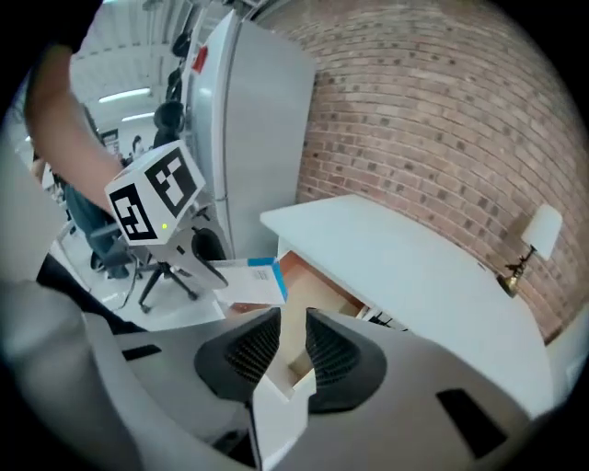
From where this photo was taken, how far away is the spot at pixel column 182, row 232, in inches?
About 5 inches.
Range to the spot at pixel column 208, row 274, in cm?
Around 15 centimeters.
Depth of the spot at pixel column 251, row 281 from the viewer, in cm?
The depth is 16 centimeters.
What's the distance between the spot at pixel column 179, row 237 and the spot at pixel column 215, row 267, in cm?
Best guess: 6 centimeters.
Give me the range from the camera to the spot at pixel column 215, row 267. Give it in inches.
Estimated at 6 inches.
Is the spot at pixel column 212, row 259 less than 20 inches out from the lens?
yep
